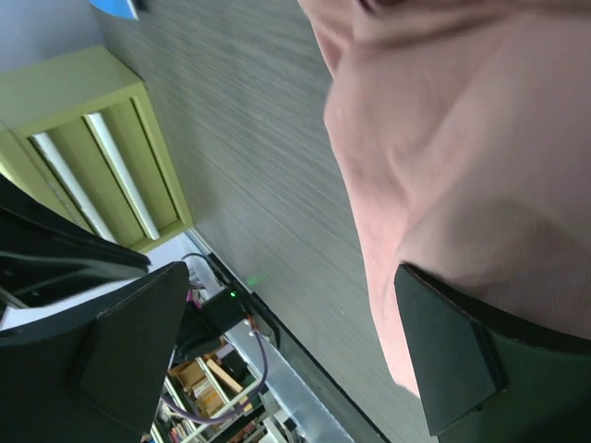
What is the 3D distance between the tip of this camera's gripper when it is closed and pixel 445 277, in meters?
0.06

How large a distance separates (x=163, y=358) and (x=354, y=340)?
0.784 ft

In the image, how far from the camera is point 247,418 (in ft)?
11.94

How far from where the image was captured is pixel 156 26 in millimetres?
323

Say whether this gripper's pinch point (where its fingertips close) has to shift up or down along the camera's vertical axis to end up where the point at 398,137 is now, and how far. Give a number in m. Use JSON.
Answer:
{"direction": "up", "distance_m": 0.049}

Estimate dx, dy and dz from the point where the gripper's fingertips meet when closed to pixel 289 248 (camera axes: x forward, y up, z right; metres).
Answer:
(0.191, -0.008, -0.004)

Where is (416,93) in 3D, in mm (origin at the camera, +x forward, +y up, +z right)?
(120, 43, 40)

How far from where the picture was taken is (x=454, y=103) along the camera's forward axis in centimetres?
11.2

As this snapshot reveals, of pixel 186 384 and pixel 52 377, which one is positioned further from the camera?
pixel 186 384

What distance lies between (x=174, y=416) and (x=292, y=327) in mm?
3723

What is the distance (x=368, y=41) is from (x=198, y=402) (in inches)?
160.34

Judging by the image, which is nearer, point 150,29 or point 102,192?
point 150,29

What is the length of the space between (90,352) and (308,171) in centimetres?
18.3

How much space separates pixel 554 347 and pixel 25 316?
34.00 inches

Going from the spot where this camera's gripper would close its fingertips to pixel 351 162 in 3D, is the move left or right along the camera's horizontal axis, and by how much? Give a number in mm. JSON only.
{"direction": "right", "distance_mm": 26}

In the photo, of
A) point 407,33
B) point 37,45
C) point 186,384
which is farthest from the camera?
point 186,384

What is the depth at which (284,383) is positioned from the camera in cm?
73.6

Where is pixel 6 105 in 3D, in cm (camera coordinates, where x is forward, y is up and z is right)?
(41.1, 13.3, -33.4)

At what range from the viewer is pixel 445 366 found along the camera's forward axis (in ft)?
0.33

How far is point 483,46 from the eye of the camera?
0.10m

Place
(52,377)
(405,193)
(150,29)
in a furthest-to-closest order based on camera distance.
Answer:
1. (150,29)
2. (405,193)
3. (52,377)

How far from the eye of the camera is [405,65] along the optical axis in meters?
0.12

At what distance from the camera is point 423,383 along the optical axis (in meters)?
0.12

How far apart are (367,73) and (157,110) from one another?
1.284ft

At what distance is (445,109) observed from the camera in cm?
11.5

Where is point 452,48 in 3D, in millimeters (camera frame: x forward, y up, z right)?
(108, 52, 47)
